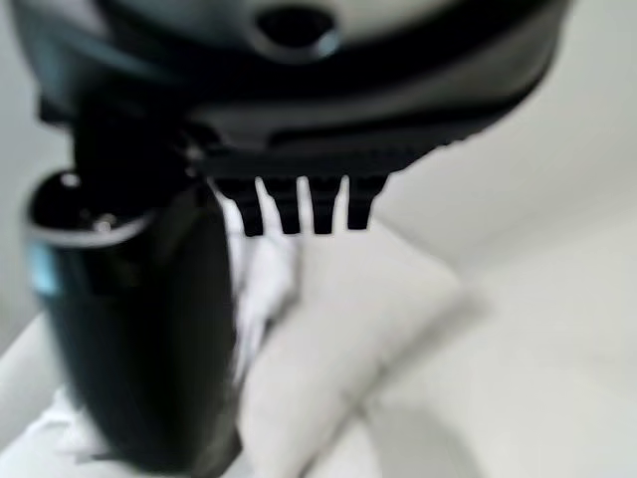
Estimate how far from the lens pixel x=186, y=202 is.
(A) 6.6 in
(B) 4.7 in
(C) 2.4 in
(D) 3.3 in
(C) 2.4 in
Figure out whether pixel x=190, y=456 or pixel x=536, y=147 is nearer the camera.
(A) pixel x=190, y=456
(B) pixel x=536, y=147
(A) pixel x=190, y=456
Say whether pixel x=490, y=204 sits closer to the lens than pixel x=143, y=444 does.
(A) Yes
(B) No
(B) No
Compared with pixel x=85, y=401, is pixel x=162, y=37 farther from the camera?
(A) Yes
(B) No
(B) No
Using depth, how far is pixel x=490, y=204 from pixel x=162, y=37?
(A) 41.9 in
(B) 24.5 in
(B) 24.5 in
